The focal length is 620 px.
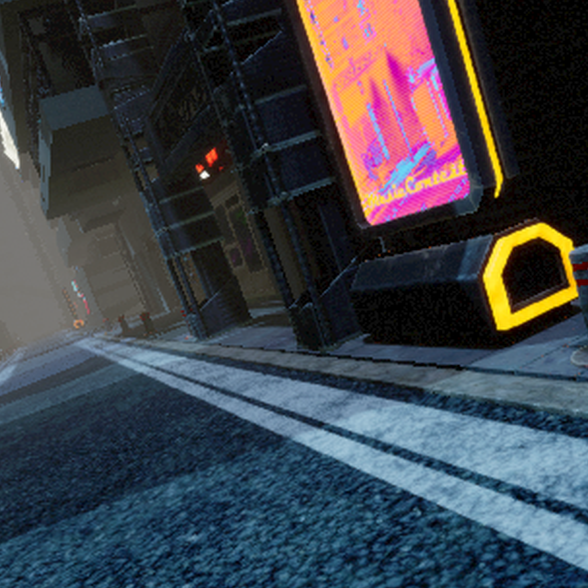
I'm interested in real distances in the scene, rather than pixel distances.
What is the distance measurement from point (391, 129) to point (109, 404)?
472 centimetres

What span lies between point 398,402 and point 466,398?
509 millimetres

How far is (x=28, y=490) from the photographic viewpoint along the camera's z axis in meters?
4.73

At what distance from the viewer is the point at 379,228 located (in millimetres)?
5135

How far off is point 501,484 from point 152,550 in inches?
63.9

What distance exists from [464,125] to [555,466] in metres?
2.26

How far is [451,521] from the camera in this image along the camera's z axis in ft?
7.35

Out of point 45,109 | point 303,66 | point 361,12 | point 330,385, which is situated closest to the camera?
point 330,385

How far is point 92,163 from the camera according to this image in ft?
53.2

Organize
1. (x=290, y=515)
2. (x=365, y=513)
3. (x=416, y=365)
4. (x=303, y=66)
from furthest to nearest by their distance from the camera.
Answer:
(x=303, y=66)
(x=416, y=365)
(x=290, y=515)
(x=365, y=513)

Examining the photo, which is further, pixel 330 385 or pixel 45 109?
pixel 45 109

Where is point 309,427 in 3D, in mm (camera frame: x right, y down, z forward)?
(92, 865, 3886)

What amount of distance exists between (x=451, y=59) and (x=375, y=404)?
2088 millimetres

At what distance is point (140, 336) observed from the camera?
635 inches

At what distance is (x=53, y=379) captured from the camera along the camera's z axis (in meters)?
13.7

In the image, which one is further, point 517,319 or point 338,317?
point 338,317

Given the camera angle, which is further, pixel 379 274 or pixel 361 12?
pixel 361 12

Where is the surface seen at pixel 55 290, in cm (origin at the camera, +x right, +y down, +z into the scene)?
(-2950, -23, 7520)

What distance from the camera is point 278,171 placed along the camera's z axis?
573cm

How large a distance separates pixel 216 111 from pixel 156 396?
3074mm

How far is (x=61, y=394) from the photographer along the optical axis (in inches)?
404

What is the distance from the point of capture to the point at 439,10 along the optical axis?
3.91m

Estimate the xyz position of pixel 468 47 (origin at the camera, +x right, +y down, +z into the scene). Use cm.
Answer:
(101, -141, 400)
